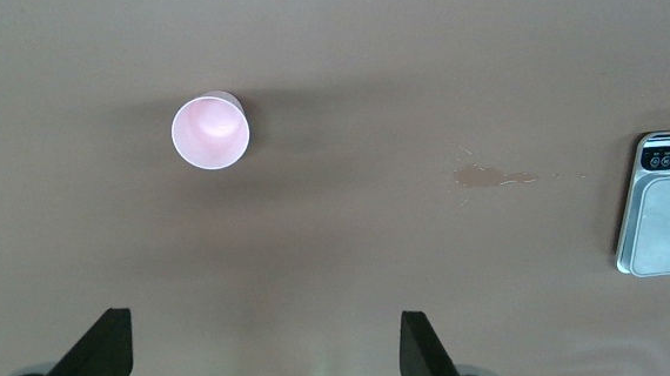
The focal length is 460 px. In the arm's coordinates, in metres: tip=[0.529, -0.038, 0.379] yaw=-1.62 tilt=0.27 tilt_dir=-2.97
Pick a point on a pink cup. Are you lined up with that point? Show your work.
Pink cup: at (210, 129)
Where the gripper would land: (267, 88)
Gap right in the picture ≈ -0.068 m
Gap up in the picture ≈ -0.045 m
Picture right, in the arm's axes = (cos(yaw), sin(yaw)) = (cos(-1.62), sin(-1.62)) = (-0.049, -0.999)
Picture up, in the arm's axes = (-sin(yaw), cos(yaw)) = (0.999, -0.049)
Move = gap right × picture right + gap up × picture up = -0.068 × (-0.049, -0.999) + (-0.045) × (0.999, -0.049) = (-0.042, 0.070) m
Target = tip + move = (0.529, -0.038) + (-0.042, 0.070) = (0.487, 0.032) m
Length of the move = √((-0.042)² + 0.070²) = 0.082 m
Lined up (within 0.02 m)? 0.082 ≥ 0.02, so no
